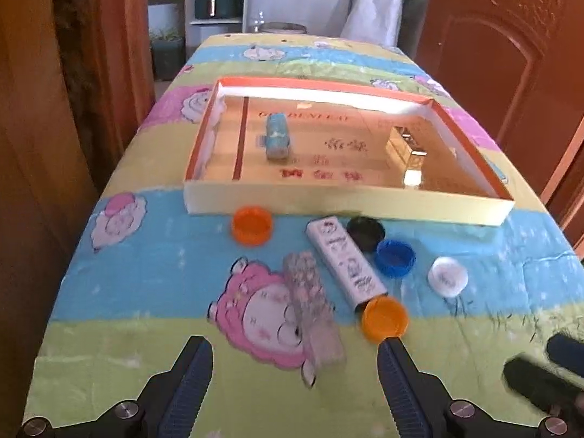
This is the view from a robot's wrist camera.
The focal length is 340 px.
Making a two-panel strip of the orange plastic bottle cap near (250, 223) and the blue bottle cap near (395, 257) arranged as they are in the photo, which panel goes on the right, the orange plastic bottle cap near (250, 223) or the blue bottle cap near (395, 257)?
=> the blue bottle cap
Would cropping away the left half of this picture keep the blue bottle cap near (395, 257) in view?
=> yes
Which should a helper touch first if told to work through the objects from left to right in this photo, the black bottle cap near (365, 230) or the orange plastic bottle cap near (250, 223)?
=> the orange plastic bottle cap
